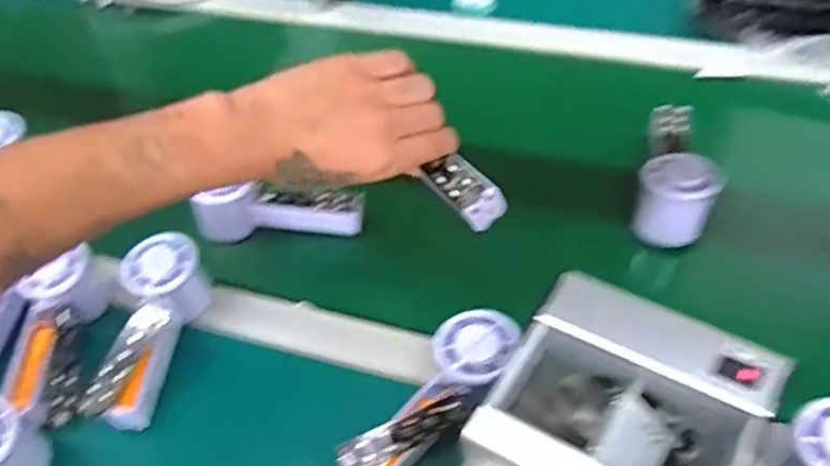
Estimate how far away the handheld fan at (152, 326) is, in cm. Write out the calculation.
Endpoints: (178, 232), (122, 430)
Actual span ≈ 16.1 cm
Apparent span = sqrt((178 - 122)^2 + (430 - 232)^2) = 206 px
Focal length ≈ 700 px
Distance = focal length * actual span / apparent span = 700 * 16.1 / 206 = 54.7 cm
